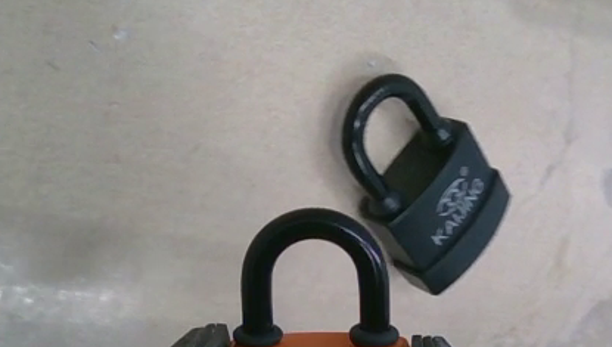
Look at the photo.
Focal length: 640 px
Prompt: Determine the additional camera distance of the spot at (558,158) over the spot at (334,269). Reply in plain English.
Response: The spot at (558,158) sits 0.086 metres further back.

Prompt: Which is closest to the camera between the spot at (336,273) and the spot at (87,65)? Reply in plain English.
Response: Going with the spot at (87,65).

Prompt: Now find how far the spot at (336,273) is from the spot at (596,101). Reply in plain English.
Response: It comes to 0.192 metres.

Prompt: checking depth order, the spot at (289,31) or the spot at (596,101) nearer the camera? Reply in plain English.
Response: I'd say the spot at (289,31).

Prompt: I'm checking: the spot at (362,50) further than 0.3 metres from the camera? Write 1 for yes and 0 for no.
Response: 0

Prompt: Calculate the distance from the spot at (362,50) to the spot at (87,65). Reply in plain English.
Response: They're about 0.095 metres apart.

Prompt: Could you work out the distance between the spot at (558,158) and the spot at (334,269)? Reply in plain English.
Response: Roughly 0.158 metres in a straight line.

